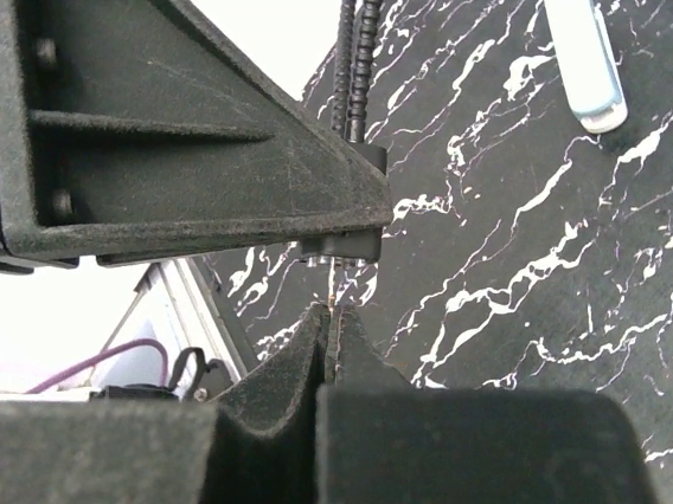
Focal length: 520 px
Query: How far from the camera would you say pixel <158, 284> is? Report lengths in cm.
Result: 70.5 cm
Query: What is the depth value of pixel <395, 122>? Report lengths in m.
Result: 0.493 m
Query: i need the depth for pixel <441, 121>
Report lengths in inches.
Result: 17.9 in
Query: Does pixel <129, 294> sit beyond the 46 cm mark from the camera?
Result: Yes
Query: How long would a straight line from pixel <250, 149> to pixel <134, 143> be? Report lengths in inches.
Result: 1.0 in
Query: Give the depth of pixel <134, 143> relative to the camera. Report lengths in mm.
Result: 107 mm
